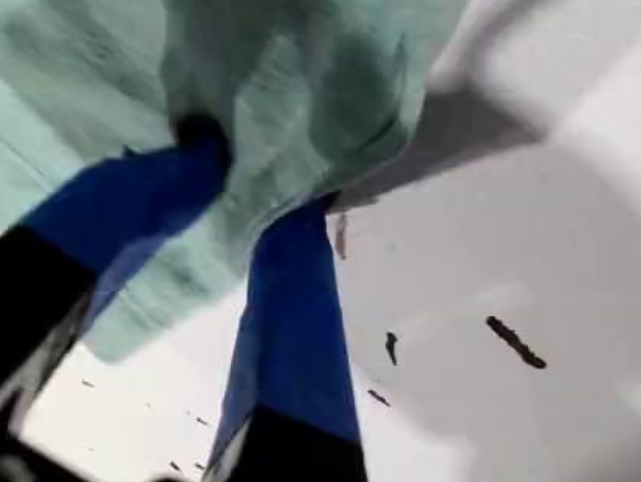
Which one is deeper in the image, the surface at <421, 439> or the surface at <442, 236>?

surface at <421, 439>

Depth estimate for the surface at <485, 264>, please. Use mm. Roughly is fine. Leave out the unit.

131

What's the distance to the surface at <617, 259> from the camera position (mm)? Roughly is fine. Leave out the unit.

121

